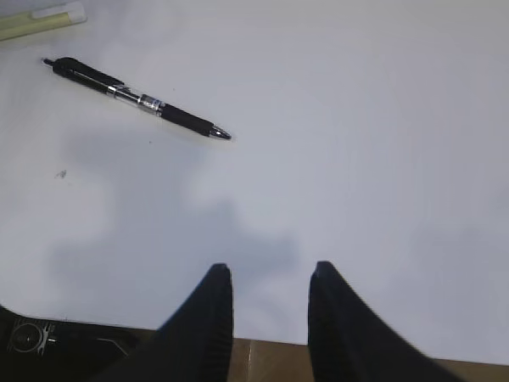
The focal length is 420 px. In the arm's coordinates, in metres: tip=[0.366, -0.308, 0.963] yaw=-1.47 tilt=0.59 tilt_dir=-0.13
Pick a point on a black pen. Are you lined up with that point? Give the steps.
Black pen: pixel (69, 68)
Going straight down, the gripper lands at: (225, 260)
Error right in the image ~ -0.115 m
Error up in the image ~ 0.139 m
Image right, in the arm's axes = (cos(yaw), sin(yaw)) = (cos(-1.47), sin(-1.47)) = (0.101, -0.995)
Image up, in the arm's axes = (-sin(yaw), cos(yaw)) = (0.995, 0.101)
Move = error right * image right + error up * image up = -0.115 * (0.101, -0.995) + 0.139 * (0.995, 0.101) = (0.127, 0.128) m
Target = tip + move = (0.366, -0.308) + (0.127, 0.128) = (0.493, -0.180) m
Length of the move = sqrt(0.127**2 + 0.128**2) = 0.180 m
Lined up (within 0.02 m)? 0.180 >= 0.02, so no
